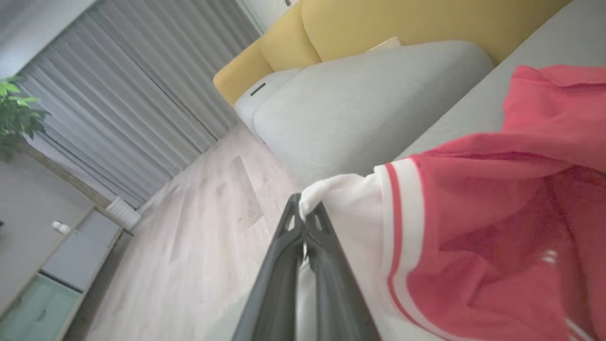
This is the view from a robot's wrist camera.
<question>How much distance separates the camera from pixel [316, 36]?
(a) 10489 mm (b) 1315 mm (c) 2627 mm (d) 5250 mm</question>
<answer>b</answer>
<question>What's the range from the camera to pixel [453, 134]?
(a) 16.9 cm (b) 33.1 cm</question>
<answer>b</answer>
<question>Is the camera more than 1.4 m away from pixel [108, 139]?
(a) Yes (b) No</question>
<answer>a</answer>
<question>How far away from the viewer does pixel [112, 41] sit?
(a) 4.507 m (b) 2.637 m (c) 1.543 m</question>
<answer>b</answer>
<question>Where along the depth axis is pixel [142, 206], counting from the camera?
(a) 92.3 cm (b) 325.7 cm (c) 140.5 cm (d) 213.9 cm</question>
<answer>b</answer>
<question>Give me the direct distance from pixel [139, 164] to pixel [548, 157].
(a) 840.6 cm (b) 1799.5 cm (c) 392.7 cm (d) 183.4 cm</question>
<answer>c</answer>
